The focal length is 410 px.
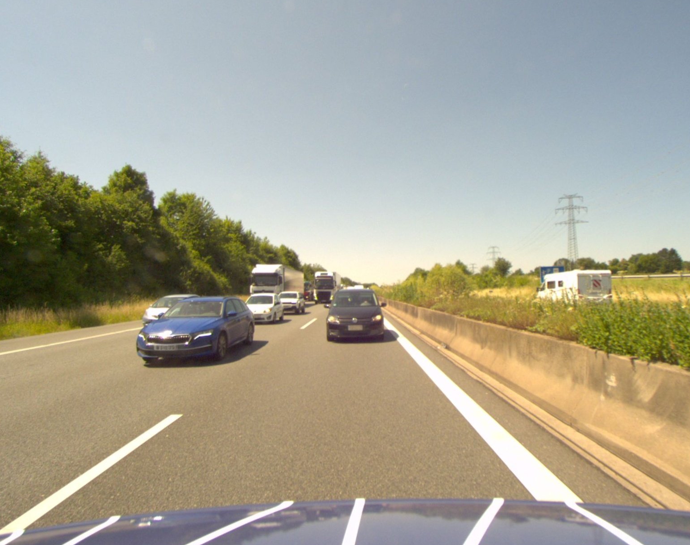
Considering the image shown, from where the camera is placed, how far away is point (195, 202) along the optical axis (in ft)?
182

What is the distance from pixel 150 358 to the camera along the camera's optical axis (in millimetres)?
8573

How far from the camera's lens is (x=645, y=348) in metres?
3.48

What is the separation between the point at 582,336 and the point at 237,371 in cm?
679

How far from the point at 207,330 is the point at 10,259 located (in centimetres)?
1866

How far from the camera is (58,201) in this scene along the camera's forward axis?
2964 centimetres

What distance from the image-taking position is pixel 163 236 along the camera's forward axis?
4490 centimetres

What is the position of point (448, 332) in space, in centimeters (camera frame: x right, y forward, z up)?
(285, 1099, -166)

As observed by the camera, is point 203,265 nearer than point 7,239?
No

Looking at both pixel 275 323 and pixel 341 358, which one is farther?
pixel 275 323

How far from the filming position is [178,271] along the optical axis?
142 feet

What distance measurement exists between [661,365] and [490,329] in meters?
4.69

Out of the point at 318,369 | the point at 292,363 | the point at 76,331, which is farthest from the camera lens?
the point at 76,331

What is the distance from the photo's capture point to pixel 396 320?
72.0ft

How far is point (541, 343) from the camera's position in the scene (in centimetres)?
580

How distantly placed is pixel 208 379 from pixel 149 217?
117ft

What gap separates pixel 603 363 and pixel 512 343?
8.11 feet

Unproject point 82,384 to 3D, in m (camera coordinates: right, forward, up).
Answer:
(-4.97, 7.88, -2.16)

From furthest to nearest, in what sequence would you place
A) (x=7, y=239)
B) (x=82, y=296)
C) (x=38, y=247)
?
(x=82, y=296) > (x=38, y=247) > (x=7, y=239)

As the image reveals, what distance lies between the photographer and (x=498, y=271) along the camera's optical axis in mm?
72356

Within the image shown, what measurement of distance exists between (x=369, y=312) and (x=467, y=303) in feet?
9.86

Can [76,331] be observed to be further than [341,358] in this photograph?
Yes

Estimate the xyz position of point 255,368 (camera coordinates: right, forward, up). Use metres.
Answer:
(-1.95, 8.99, -2.13)
